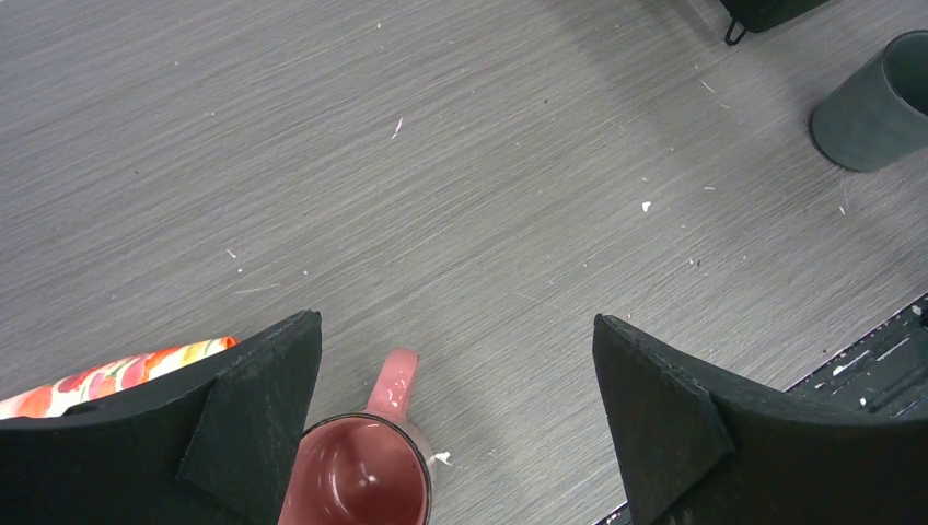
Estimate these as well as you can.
1. Would a gripper nudging the orange floral cloth at <127, 372> straight to the image's vertical midline push it right or left? Format: JSON
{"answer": "right"}
2. Would shoving the orange floral cloth at <127, 372> leftward bring it closer to the middle of the picture? Format: JSON
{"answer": "no"}
